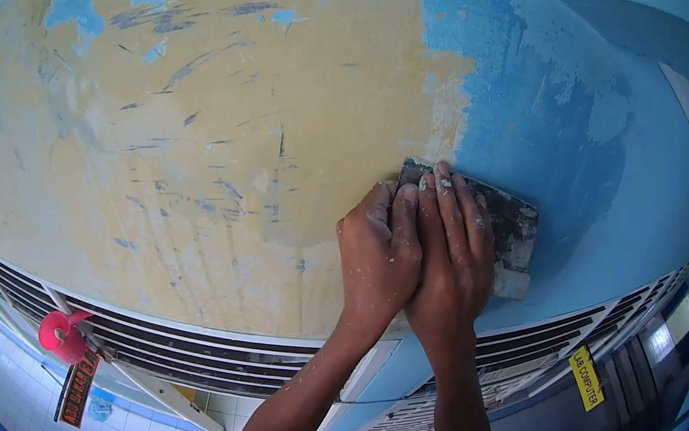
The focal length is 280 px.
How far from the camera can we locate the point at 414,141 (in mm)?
245

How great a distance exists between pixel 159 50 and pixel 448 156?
11.17 inches

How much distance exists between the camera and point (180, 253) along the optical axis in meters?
0.309

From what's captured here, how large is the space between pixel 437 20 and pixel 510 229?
0.228 m

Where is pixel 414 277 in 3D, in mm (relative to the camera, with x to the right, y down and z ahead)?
(56, 49, 214)

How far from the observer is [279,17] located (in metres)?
0.169

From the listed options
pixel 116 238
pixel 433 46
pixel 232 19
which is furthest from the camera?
pixel 116 238

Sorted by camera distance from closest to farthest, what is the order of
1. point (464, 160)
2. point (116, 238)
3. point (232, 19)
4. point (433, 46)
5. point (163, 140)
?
point (232, 19)
point (433, 46)
point (163, 140)
point (464, 160)
point (116, 238)

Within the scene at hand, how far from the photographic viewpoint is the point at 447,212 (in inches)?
9.22

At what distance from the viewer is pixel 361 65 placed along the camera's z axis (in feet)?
0.656

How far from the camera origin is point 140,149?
0.720 ft

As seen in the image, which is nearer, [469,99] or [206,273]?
[469,99]

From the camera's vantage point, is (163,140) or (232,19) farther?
(163,140)

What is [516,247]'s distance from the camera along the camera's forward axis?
27.8 cm

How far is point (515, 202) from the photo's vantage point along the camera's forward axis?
279 mm

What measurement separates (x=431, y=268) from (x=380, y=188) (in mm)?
82

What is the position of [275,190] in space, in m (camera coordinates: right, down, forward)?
(-0.068, -0.024, 0.266)

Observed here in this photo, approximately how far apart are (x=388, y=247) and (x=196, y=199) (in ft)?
0.656

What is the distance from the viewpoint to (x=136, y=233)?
28.6cm

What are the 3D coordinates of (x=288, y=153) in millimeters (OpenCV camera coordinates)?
(-50, -56, 243)

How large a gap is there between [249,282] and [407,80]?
0.996ft

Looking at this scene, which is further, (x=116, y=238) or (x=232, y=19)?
(x=116, y=238)

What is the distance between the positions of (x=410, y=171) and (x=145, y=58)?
0.875 ft
